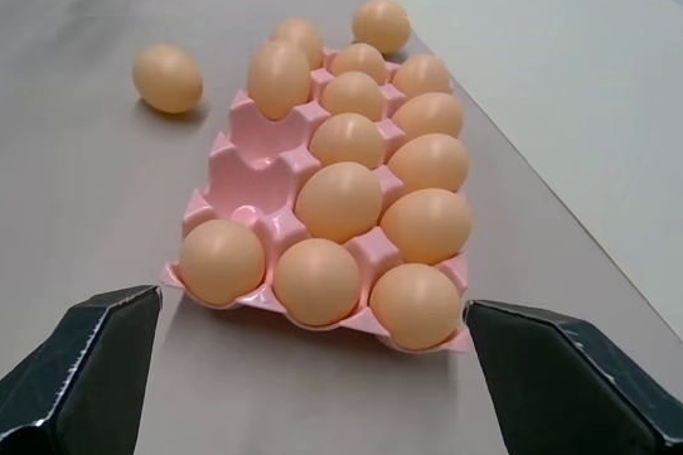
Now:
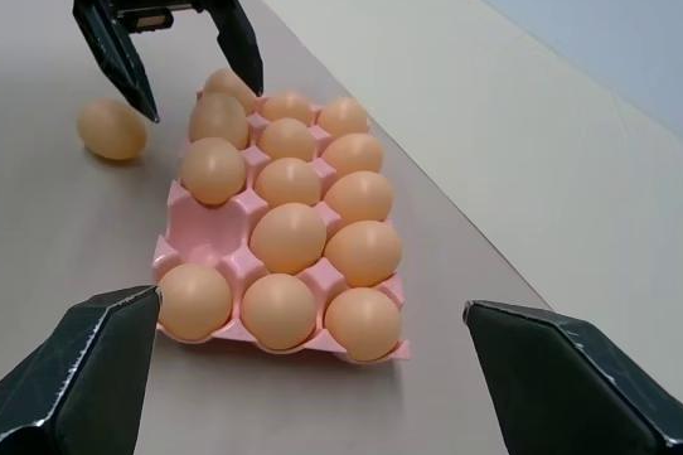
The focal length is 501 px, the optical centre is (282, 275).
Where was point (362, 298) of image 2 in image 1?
[415, 275]
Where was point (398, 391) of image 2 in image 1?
[450, 387]
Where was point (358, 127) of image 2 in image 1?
[438, 88]
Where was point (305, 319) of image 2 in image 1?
[346, 294]
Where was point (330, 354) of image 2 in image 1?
[372, 337]
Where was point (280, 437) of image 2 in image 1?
[303, 424]
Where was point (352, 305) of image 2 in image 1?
[402, 283]
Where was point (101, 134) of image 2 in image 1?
[156, 84]
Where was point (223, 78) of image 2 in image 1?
[291, 28]
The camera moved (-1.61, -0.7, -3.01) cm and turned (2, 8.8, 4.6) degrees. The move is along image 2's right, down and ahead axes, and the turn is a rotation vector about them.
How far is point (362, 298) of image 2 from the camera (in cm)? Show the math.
Match in image 1: (415, 275)
Lens distortion: small
Corrected for the turn = (415, 275) rotated by (-2, -8.8, -4.6) degrees = (336, 285)
Disparity in x = 336 - 362 = -26 px
Pixels from centre = 336 - 282 = 54 px
Depth = (focal length * move right - pixels from centre * move ahead) / disparity = (501 * (-1.61) - 54 * (-3.01)) / (-26) = (-806.61 - (-162.54)) / (-26) = -644.07 / (-26) = 24.8 cm
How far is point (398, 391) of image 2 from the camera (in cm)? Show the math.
Match in image 1: (450, 387)
Lens distortion: small
Corrected for the turn = (450, 387) rotated by (-2, -8.8, -4.6) degrees = (378, 390)
Disparity in x = 378 - 398 = -20 px
Pixels from centre = 378 - 282 = 96 px
Depth = (focal length * move right - pixels from centre * move ahead) / disparity = (501 * (-1.61) - 96 * (-3.01)) / (-20) = (-806.61 - (-288.96)) / (-20) = -517.65 / (-20) = 25.9 cm
